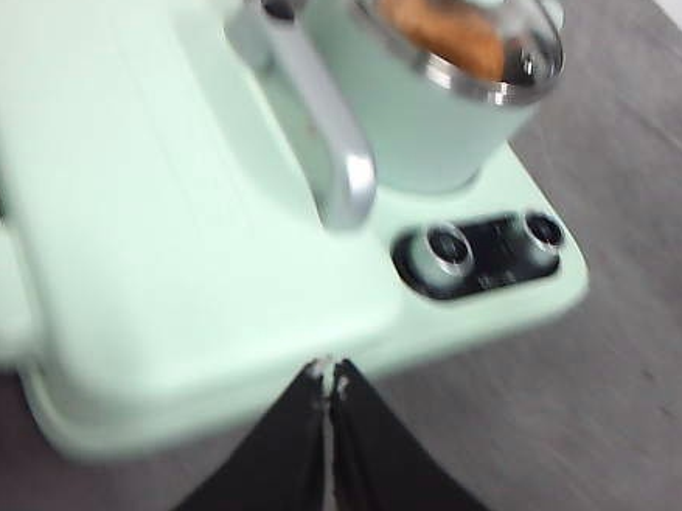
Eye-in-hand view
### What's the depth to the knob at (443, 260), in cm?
38.7 centimeters

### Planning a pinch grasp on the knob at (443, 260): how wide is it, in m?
0.036 meters

